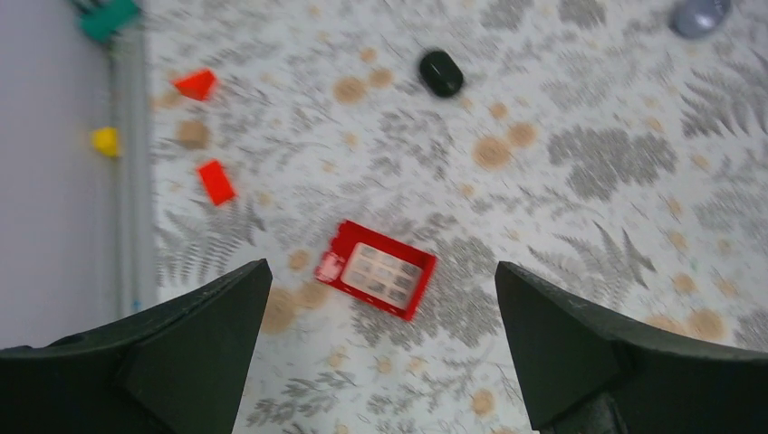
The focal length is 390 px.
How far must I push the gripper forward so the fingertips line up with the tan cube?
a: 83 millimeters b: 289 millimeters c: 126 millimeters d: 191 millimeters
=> b
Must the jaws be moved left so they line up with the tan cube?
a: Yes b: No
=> a
